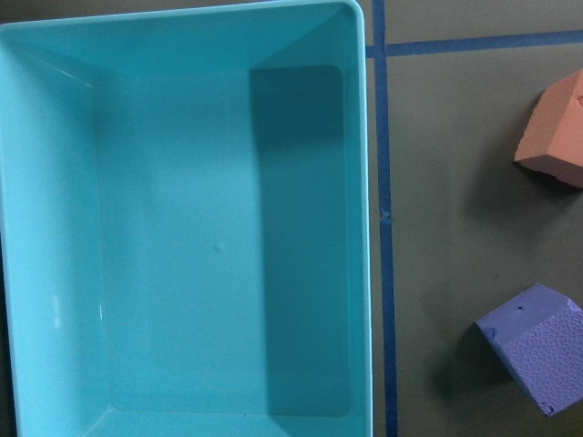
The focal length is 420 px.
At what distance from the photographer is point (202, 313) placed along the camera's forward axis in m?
0.38

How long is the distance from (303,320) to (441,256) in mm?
130

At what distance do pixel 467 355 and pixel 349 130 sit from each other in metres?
0.21

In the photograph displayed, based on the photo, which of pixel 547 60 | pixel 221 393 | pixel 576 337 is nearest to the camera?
pixel 576 337

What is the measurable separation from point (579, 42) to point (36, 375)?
492 millimetres

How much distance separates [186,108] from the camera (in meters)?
0.37

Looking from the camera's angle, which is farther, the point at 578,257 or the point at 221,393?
the point at 221,393

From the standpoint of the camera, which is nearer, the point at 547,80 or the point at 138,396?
the point at 547,80

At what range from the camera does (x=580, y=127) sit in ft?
0.93

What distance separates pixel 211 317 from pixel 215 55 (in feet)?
0.73

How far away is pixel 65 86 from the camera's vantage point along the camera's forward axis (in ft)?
1.13

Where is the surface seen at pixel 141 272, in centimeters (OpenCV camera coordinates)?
(-13.6, 4.8, 38.4)

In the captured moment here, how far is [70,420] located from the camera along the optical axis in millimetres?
350

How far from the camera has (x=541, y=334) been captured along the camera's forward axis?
0.30 m

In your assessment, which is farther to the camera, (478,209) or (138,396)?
(138,396)

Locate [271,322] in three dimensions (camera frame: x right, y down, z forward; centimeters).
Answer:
(-1.7, 9.1, 37.4)

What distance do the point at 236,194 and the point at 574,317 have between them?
0.892ft

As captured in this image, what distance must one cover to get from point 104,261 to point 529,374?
0.36 metres

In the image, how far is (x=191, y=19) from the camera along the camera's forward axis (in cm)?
26.7

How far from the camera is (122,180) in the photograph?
0.38 meters

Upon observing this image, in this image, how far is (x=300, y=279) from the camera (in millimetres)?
369

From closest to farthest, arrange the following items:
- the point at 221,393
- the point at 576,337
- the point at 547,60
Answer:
the point at 576,337
the point at 547,60
the point at 221,393

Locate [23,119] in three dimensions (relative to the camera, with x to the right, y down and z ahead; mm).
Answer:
(-194, -73, 304)
